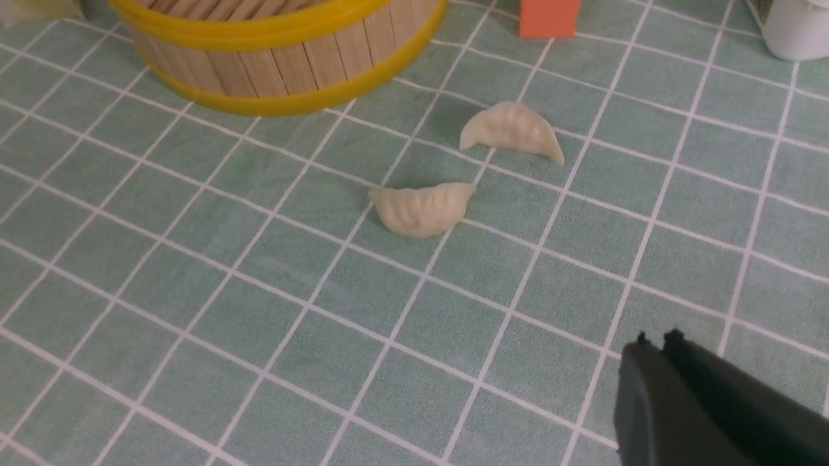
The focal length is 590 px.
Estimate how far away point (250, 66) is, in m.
0.337
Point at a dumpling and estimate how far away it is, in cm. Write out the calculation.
Location: (508, 127)
Endpoints: (467, 122), (556, 136)
Apparent span = √((556 - 467)² + (136 - 122)²) = 90 px
Physical span ≈ 5.0 cm
Depth = focal length · physical span / apparent span = 590 · 5.0 / 90 = 32.8 cm
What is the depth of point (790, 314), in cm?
28.5
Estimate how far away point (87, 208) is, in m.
0.349
